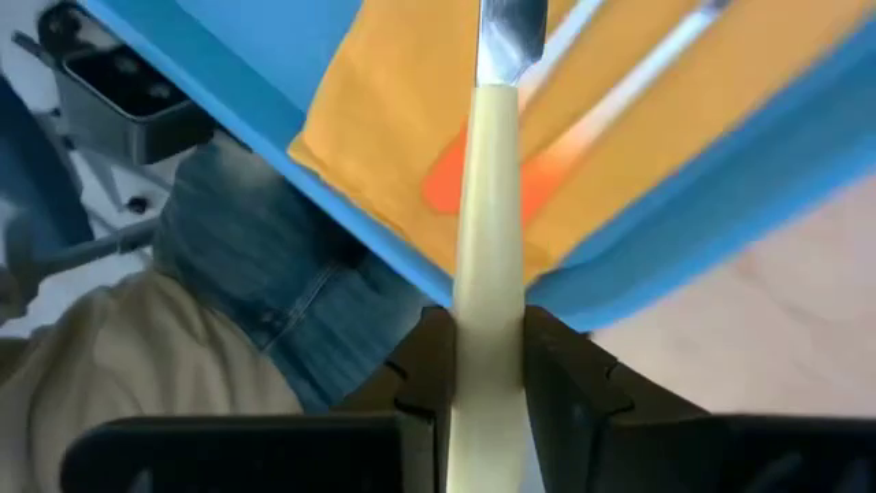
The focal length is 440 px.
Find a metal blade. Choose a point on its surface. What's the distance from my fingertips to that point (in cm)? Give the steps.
Where the fingertips would meet: pixel (482, 324), depth: about 10.9 cm
Metal blade: pixel (509, 33), depth: about 9.8 cm
Ahead = object depth - fingertip depth = 9.8 - 10.9 = -1.1 cm
Right of the fingertips: about 0.5 cm
Down from the fingertips: about -6.6 cm
Straight-line distance = sqrt(ahead^2 + right^2 + down^2) = sqrt((-1.1)^2 + 0.5^2 + (-6.6)^2) = 6.7 cm
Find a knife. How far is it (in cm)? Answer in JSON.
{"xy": [487, 206], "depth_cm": 9.8}
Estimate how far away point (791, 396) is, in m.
0.190
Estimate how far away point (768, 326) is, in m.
0.178
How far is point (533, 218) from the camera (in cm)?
17.8
